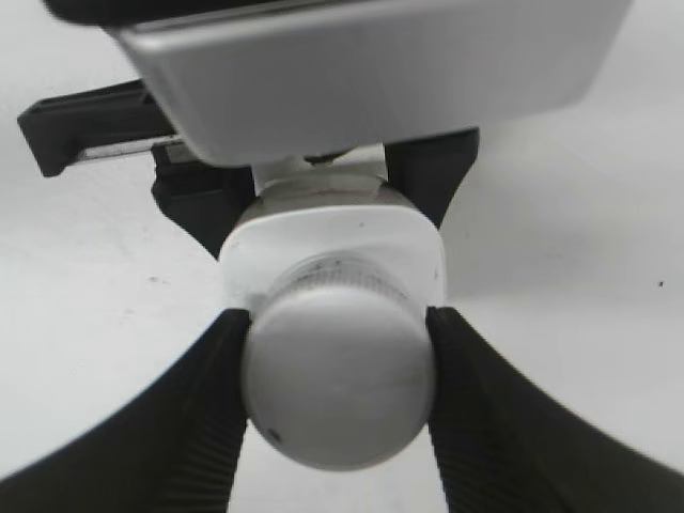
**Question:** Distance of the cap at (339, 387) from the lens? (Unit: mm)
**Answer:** about 99 mm

